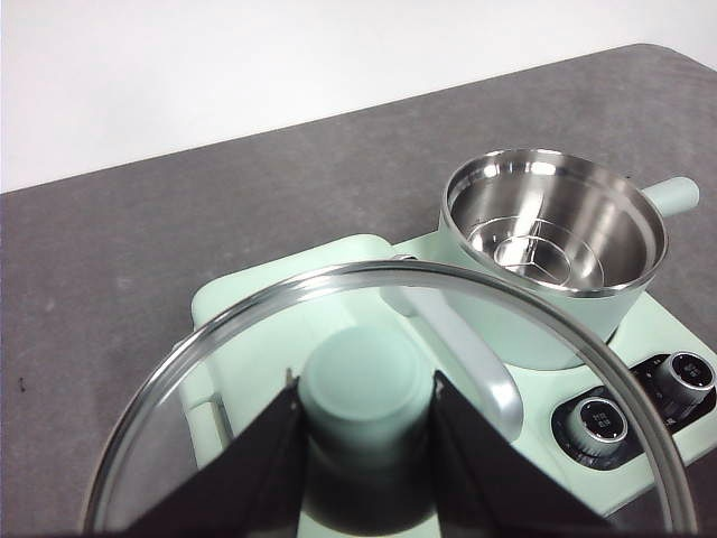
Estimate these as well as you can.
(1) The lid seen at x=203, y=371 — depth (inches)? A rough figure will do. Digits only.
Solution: 7
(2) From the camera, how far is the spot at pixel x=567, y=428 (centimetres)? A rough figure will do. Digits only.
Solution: 34
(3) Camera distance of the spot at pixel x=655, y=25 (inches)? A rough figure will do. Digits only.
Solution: 36
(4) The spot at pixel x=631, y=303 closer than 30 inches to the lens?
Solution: Yes.
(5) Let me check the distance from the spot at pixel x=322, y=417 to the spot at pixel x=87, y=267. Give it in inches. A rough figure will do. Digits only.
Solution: 19
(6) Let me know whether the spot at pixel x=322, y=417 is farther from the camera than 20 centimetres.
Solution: No.
